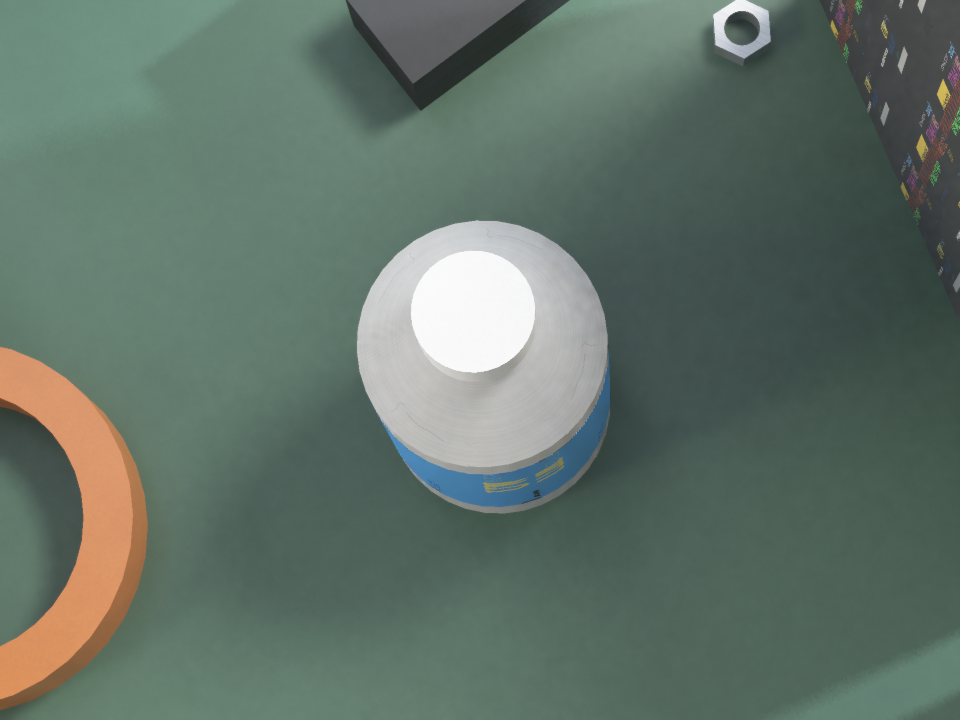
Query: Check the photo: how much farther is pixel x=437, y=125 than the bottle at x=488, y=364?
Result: 15 centimeters
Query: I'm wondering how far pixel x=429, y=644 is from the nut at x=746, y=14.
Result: 21 centimeters
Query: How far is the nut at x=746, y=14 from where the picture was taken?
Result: 81 centimeters
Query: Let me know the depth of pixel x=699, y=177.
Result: 81 centimeters
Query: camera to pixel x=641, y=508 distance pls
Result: 79 centimeters
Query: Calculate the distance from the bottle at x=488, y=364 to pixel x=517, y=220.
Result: 15 centimeters
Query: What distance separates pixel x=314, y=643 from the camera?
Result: 79 centimeters
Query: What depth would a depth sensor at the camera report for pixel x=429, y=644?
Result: 79 centimeters
